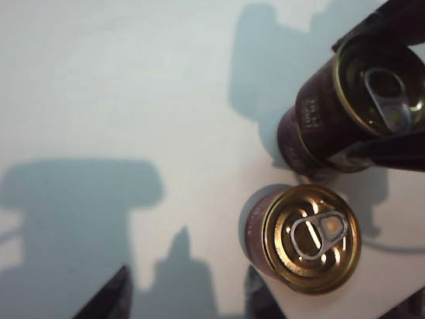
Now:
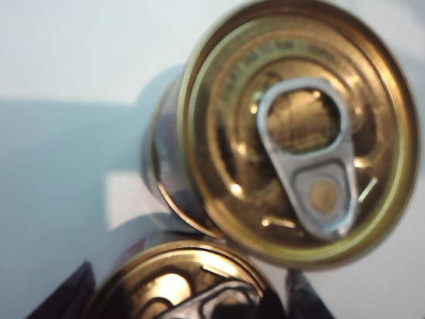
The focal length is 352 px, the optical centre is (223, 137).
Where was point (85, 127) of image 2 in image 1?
[256, 118]
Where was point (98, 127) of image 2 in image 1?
[262, 119]
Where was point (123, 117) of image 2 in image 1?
[275, 115]
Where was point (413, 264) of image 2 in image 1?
out of view
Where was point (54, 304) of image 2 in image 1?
on the gripper
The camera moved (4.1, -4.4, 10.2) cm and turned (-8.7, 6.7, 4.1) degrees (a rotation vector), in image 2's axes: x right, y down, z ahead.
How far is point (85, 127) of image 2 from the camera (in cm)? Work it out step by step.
Same point in image 1: (256, 118)
Lens distortion: small
With the camera's turn undone = (256, 118) rotated by (8.7, -6.7, -4.1) degrees = (212, 63)
Parallax in x = 212 - 85 = 127 px
Pixels from centre = 212 - 223 = -11 px
Depth = (focal length × move right - pixels from centre × move ahead) / parallax = (352 × 4.1 - (-11) × 10.2) / 127 = (1443.2 - (-112.2)) / 127 = 1555.4 / 127 = 12.2 cm
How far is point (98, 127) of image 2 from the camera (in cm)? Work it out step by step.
Same point in image 1: (262, 119)
Lens distortion: small
With the camera's turn undone = (262, 119) rotated by (8.7, -6.7, -4.1) degrees = (218, 64)
Parallax in x = 218 - 98 = 120 px
Pixels from centre = 218 - 223 = -5 px
Depth = (focal length × move right - pixels from centre × move ahead) / parallax = (352 × 4.1 - (-5) × 10.2) / 120 = (1443.2 - (-51)) / 120 = 1494.2 / 120 = 12.5 cm
